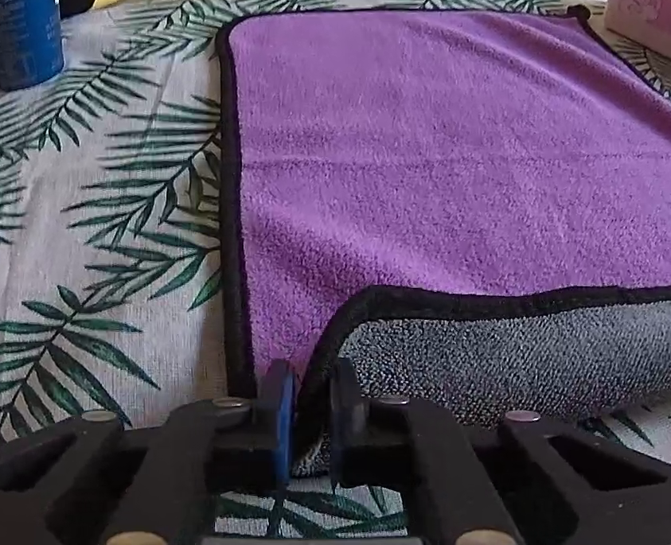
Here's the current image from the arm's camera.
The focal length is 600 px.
1. Could you work out the distance between the spot at pixel (560, 452) and the spot at pixel (158, 371)?
[a] 3.0 centimeters [b] 6.2 centimeters [c] 26.3 centimeters [d] 12.8 centimeters
[d]
2. How far away does the spot at pixel (50, 523) sit from the point where this was shot?
[a] 3.2 centimeters [b] 6.4 centimeters
[b]
3. Can you tell if the spot at pixel (510, 353) is more than 40 centimeters away from the camera?
[a] No [b] Yes
[a]
